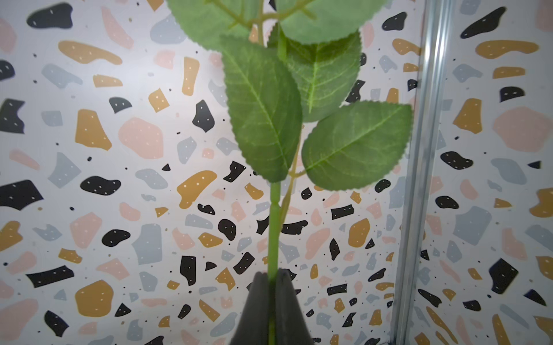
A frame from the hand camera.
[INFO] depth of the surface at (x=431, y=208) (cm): 41.1
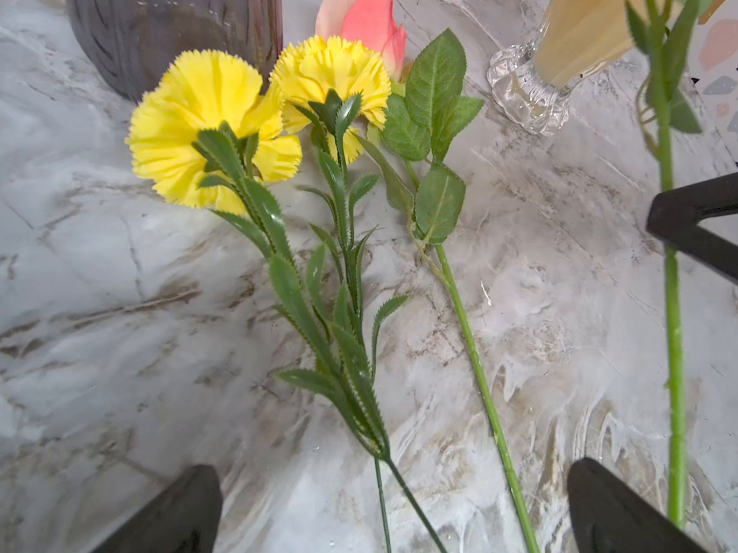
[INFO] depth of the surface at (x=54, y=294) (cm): 17.0
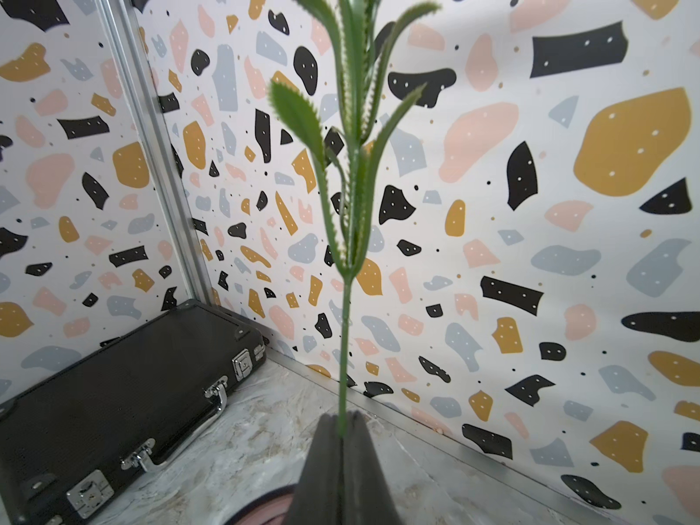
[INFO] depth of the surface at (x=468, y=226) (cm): 28.7
